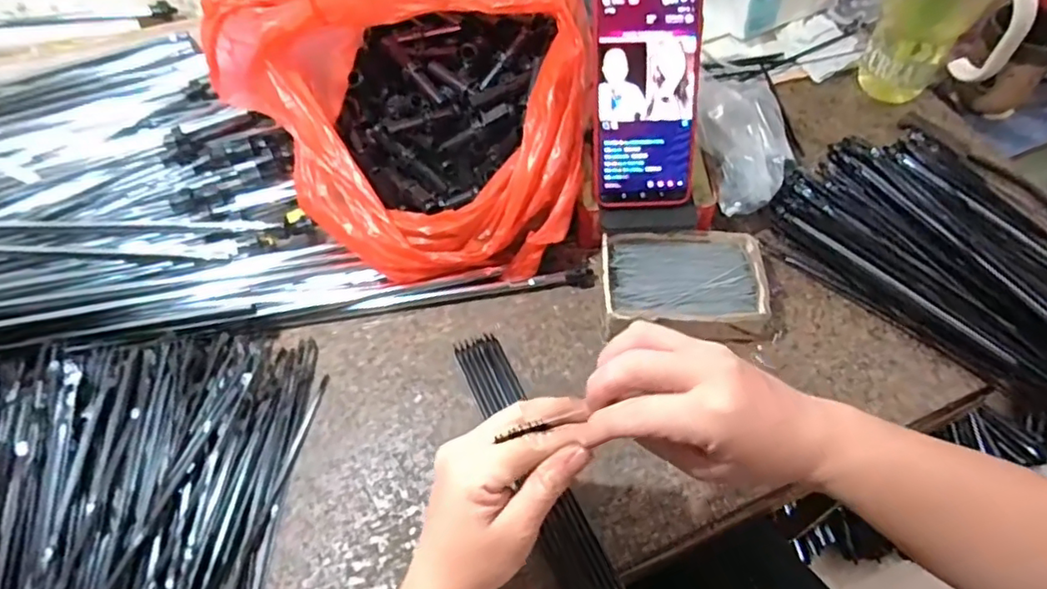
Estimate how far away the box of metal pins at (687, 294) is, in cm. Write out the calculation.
Edge pixels: (603, 288), (769, 288)
Real size ≈ 13.8 cm
Size in the image = 769 − 603 = 166 px
Focal length ≈ 620 px
Depth = focal length × real size ÷ size in the image = 620 × 13.8 ÷ 166 = 51.5 cm
